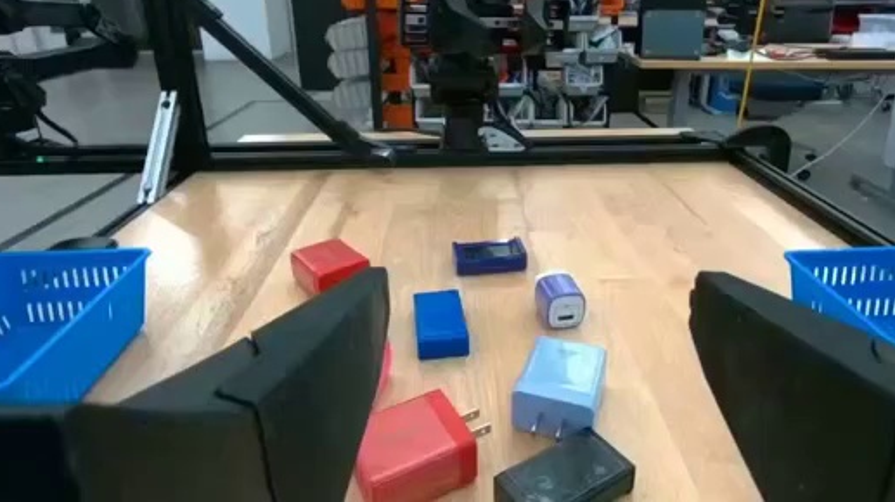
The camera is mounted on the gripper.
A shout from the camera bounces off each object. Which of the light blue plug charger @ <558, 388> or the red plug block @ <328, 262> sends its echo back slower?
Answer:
The red plug block
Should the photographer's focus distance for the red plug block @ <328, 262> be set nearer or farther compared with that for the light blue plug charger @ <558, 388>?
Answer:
Farther
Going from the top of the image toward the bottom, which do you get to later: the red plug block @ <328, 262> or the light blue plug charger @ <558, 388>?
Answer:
The light blue plug charger
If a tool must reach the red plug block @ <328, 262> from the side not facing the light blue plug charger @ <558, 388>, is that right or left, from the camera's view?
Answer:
Left
